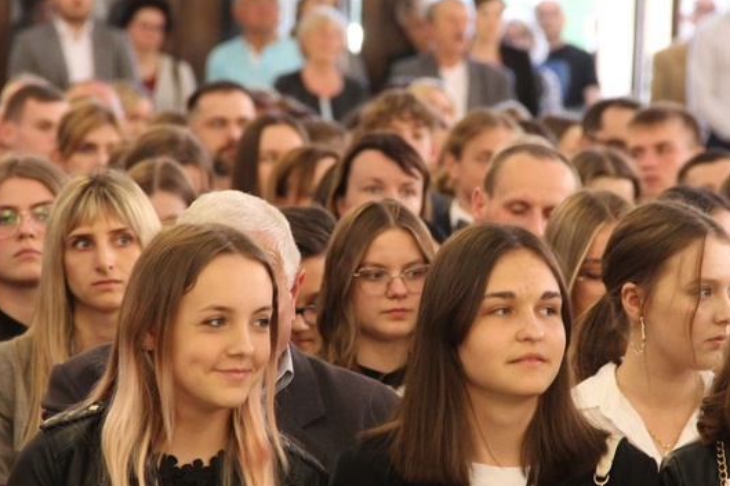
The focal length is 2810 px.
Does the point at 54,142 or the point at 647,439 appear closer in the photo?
the point at 647,439

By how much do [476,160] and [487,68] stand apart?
19.5 feet

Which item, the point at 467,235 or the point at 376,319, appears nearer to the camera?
the point at 467,235

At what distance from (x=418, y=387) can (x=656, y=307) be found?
44.1 inches

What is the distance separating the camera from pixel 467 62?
17422 millimetres

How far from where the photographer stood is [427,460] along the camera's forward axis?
5265mm

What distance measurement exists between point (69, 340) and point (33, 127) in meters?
5.79

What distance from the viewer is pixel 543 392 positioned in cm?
541

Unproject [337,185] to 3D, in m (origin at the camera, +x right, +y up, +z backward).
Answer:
(-0.10, 0.20, -9.73)

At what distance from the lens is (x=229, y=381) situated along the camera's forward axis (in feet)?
17.1

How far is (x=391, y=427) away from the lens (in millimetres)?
5431

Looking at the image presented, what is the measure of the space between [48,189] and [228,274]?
305 cm

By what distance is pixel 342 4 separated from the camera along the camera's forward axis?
1942 centimetres

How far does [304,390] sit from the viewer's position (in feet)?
19.9

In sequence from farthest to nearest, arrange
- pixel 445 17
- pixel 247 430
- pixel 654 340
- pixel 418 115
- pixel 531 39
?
pixel 531 39 → pixel 445 17 → pixel 418 115 → pixel 654 340 → pixel 247 430

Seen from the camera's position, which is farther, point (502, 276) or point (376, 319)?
point (376, 319)

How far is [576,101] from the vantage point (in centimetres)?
1992

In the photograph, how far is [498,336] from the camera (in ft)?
17.6

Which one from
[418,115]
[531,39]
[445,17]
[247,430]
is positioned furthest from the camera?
[531,39]

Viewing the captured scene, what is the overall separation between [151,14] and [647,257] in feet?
40.7

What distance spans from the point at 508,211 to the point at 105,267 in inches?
90.5

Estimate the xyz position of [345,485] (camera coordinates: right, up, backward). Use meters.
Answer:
(-0.04, -0.46, -5.34)

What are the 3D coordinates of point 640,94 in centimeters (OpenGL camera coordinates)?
(208, 112, -2107)
